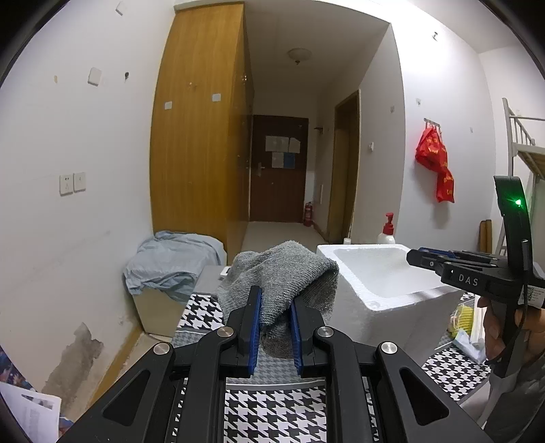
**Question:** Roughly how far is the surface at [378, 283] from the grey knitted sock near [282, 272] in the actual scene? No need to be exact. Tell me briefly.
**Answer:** Around 1 foot.

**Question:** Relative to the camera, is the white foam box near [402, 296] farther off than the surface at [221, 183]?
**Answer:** Nope

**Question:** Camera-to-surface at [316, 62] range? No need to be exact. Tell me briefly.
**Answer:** Roughly 7 feet.

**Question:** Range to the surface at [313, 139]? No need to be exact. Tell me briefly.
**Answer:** Approximately 12 feet.

